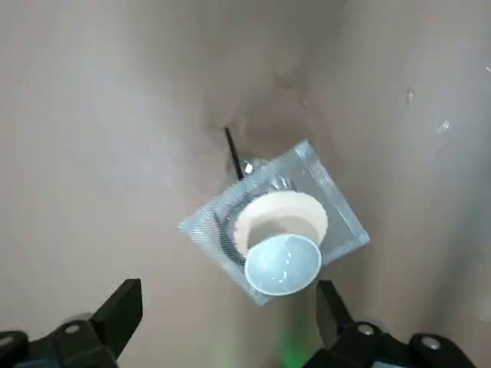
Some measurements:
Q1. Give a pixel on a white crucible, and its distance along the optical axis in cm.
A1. (281,261), 25.1 centimetres

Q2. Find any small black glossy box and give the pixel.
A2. Small black glossy box not visible

